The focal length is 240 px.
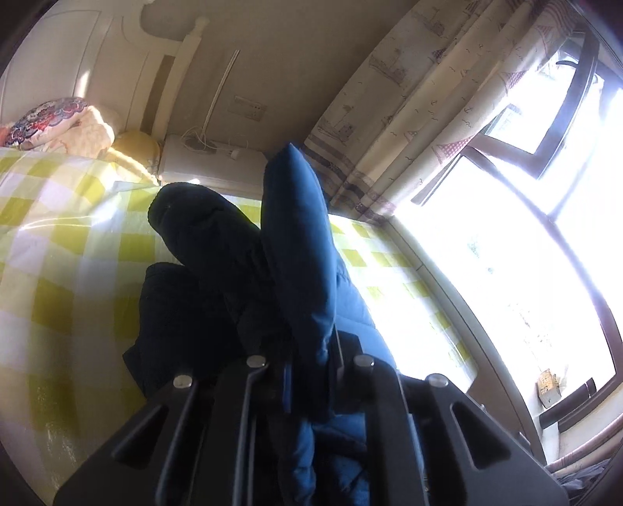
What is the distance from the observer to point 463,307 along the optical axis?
23.21 inches

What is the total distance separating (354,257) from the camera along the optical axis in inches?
22.52

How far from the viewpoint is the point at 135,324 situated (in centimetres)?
21.3

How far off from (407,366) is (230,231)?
40.5 cm

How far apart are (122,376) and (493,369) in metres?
0.778

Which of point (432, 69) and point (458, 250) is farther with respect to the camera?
point (458, 250)

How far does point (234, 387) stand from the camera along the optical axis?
0.064 meters

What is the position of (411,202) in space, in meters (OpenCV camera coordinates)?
(0.517, -0.277, 1.146)

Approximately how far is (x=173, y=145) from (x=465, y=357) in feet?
4.115

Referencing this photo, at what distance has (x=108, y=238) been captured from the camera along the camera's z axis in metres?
0.255

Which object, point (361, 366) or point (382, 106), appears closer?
point (361, 366)

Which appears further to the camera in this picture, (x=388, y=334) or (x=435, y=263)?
(x=435, y=263)

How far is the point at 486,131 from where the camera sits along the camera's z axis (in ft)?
2.436

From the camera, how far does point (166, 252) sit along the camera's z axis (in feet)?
1.014

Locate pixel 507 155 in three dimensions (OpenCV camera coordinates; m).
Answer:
(0.742, -0.379, 0.625)

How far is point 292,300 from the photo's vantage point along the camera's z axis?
9.1 cm

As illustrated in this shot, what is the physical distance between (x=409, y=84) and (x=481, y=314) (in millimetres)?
890

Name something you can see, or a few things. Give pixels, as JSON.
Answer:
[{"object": "headboard", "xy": [116, 58]}, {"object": "bright window", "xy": [525, 233]}]
